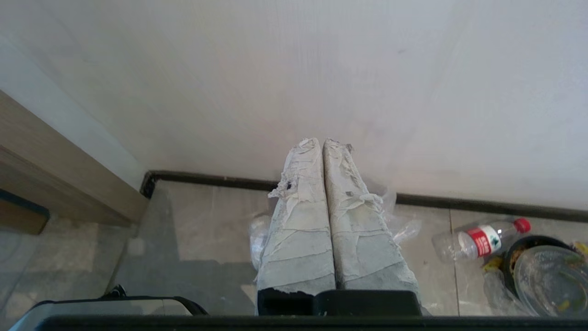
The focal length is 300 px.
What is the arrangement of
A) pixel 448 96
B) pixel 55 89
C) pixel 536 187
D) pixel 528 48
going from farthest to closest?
pixel 536 187
pixel 55 89
pixel 448 96
pixel 528 48

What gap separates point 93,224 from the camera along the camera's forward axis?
811 mm

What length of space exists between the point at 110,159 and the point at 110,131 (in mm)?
69

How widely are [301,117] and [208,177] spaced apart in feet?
1.34

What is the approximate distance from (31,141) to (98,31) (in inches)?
9.36

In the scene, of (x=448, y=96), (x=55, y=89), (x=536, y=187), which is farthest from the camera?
(x=536, y=187)

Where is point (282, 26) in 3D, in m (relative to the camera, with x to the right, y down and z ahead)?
(-0.017, -0.175, 0.371)

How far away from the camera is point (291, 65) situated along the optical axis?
424mm

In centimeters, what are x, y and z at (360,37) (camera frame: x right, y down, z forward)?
(8.1, -16.0, 36.9)

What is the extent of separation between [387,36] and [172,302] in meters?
0.49

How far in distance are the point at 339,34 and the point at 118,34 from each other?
1.019 ft

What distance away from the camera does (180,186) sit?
0.84 meters

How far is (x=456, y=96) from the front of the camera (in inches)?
17.03

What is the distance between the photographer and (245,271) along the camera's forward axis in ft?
2.34

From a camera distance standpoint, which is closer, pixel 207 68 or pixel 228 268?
pixel 207 68

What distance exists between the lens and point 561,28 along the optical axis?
12.79 inches

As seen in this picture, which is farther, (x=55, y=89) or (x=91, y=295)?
(x=91, y=295)

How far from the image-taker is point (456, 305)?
633 mm

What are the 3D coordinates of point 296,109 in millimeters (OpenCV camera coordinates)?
(2, -97, 511)

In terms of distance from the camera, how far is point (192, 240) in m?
0.76

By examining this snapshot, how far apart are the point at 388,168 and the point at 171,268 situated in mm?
573

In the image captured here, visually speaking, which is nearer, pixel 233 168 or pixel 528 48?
pixel 528 48

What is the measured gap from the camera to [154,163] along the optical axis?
31.34 inches
